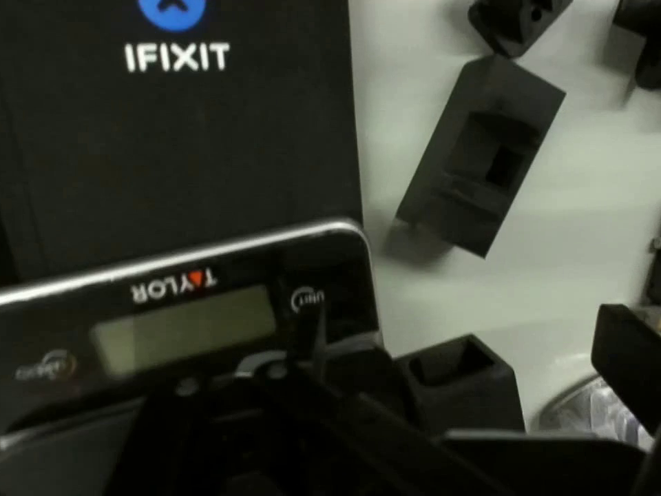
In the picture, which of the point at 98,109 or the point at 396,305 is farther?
the point at 396,305

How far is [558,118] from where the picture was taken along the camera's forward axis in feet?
0.762

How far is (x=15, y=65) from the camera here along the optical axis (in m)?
0.167

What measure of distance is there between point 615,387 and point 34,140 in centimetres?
19.8

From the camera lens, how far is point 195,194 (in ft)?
0.616

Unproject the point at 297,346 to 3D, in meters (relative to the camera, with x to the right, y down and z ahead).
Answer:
(-0.008, 0.025, 0.129)

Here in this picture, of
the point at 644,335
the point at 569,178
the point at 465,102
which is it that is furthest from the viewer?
the point at 569,178

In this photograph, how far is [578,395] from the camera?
26.2cm

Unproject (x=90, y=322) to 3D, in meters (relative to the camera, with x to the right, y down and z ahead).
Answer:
(-0.082, 0.026, 0.181)

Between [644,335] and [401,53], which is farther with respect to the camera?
[401,53]

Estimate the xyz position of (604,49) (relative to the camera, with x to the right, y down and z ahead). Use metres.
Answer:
(0.128, -0.092, 0.228)

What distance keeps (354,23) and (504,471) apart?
0.183 meters

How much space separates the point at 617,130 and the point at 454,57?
0.091 metres

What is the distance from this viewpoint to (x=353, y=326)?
206 mm

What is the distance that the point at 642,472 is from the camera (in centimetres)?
7.3

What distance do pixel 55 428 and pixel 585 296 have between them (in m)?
0.245

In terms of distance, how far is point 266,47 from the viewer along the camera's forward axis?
0.593 ft

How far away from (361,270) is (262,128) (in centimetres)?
6.6

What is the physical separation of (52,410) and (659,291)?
0.279 m

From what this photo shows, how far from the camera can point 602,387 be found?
0.260 metres

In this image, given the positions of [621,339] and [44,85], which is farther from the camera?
[44,85]

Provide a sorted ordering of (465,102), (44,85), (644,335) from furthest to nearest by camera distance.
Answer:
(465,102) > (44,85) > (644,335)

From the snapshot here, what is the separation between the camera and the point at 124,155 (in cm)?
18.0
